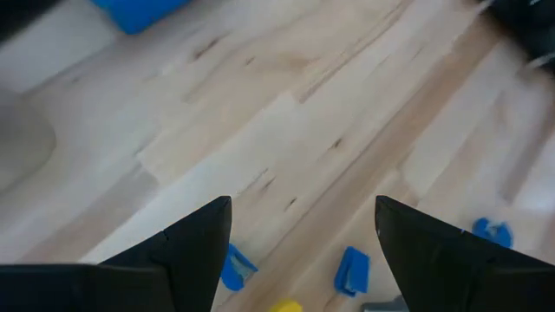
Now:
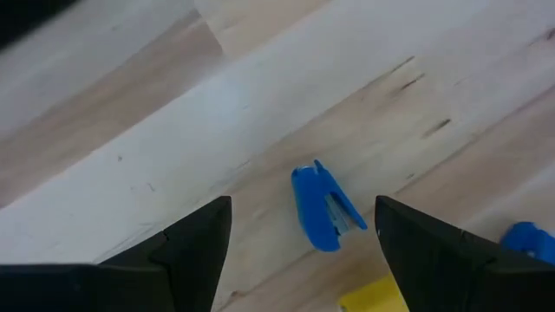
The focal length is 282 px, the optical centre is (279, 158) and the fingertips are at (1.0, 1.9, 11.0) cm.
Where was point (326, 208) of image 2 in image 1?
[232, 265]
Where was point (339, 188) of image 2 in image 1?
[239, 252]
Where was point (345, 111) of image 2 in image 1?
[236, 204]
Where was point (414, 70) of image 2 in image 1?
[270, 174]
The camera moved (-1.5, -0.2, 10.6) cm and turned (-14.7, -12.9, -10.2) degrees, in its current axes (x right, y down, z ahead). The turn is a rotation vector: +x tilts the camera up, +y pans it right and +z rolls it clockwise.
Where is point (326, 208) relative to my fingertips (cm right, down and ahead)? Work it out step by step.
Match in image 1: (232, 265)
Lens distortion: small
With the camera's turn undone = (232, 265) rotated by (14.7, 12.9, 10.2) degrees = (286, 183)
Disparity in x = 286 − 326 = -40 px
Pixels from centre = 286 − 279 = 7 px
Depth = (focal length × move right − pixels from centre × move ahead) ÷ disparity = (282 × (-1.5) − 7 × 10.6) ÷ (-40) = (-423 − 74.2) ÷ (-40) = -497.2 ÷ (-40) = 12.4 cm
Right of the camera = (x − centre x) × depth ÷ focal length = (326 − 279) × 12.4 ÷ 282 = 2.1 cm
Down from the camera = (y − centre y) × depth ÷ focal length = (208 − 158) × 12.4 ÷ 282 = 2.2 cm
From the fingertips = (right, down, depth) − fingertips = (2.1, 2.2, 12.4) − (1.0, 1.9, 11.0) = (1.1, 0.3, 1.4) cm
Is that point where the fingertips would close? maybe
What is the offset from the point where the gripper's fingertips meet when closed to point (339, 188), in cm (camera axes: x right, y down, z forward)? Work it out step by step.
Match in image 1: (239, 252)
Lens distortion: small
With the camera's turn undone = (239, 252) rotated by (14.7, 12.9, 10.2) degrees = (294, 173)
Disparity in x = 294 − 339 = -45 px
Pixels from centre = 294 − 279 = 15 px
Depth = (focal length × move right − pixels from centre × move ahead) ÷ disparity = (282 × (-1.5) − 15 × 10.6) ÷ (-45) = (-423 − 159) ÷ (-45) = -582 ÷ (-45) = 12.9 cm
Right of the camera = (x − centre x) × depth ÷ focal length = (339 − 279) × 12.9 ÷ 282 = 2.7 cm
Down from the camera = (y − centre y) × depth ÷ focal length = (188 − 158) × 12.9 ÷ 282 = 1.4 cm
From the fingertips = (right, down, depth) − fingertips = (2.7, 1.4, 12.9) − (1.0, 1.9, 11.0) = (1.7, -0.5, 1.9) cm
Is that point where the fingertips would close? no
